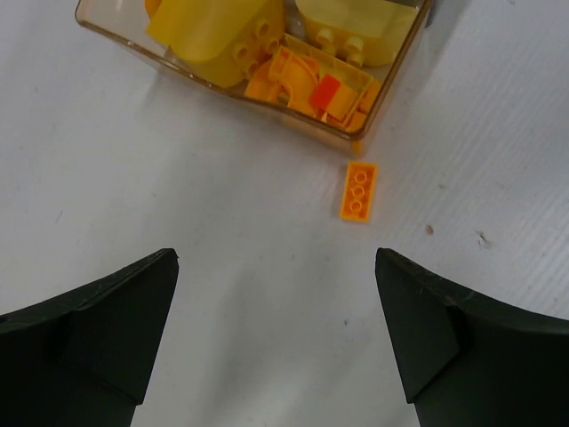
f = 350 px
**Please say whether the amber bin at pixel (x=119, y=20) lies to the right of the robot's hand.**
no

**Looking down from my wrist, is the yellow lego at pixel (x=358, y=189) off to my left?**
no

**Forward gap along the gripper's pointing direction between gripper tips and the yellow lego at pixel (x=358, y=189)? (in millimeters)**
53

**How much further along its pointing direction must the tool tip go to reach the level of the amber bin? (in millimeters)**
126

